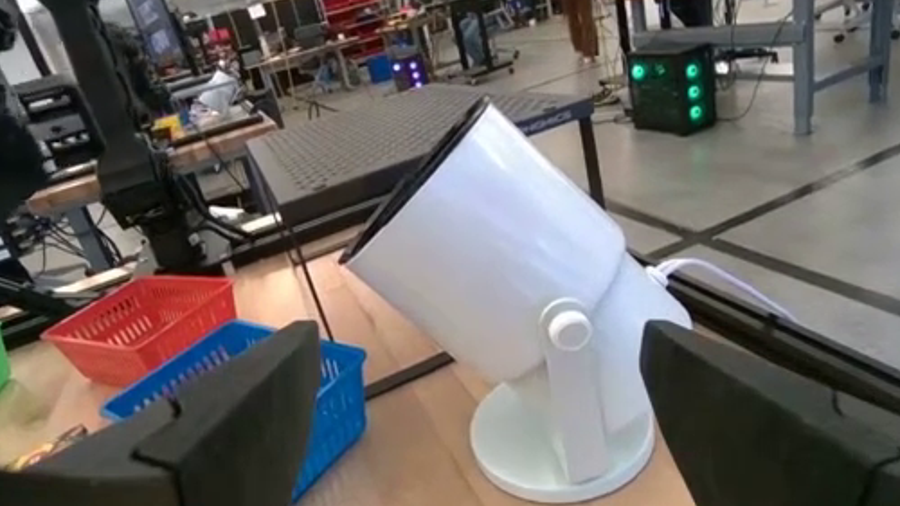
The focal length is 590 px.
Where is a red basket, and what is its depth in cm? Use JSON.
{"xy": [177, 323], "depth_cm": 48.2}
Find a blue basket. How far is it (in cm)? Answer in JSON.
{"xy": [341, 415], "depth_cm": 35.3}
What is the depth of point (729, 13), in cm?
310.2
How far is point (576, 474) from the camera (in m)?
0.287
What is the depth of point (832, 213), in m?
2.061
